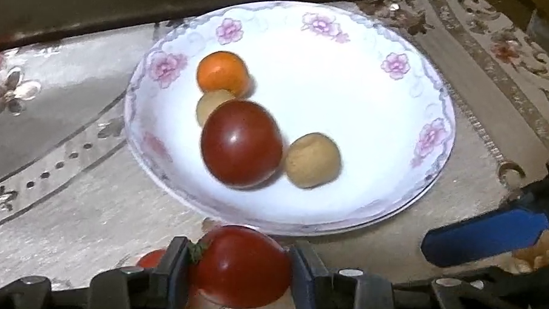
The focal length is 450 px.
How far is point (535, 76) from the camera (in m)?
0.297
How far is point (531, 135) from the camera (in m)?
0.256
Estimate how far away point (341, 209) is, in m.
0.214
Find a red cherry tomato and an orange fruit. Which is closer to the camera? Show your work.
Red cherry tomato: at (242, 269), depth ≈ 13.3 cm
Orange fruit: at (222, 70), depth ≈ 25.2 cm
Depths: 13.3 < 25.2
Closer to the camera: red cherry tomato
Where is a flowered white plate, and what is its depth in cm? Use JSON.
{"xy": [326, 70], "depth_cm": 28.6}
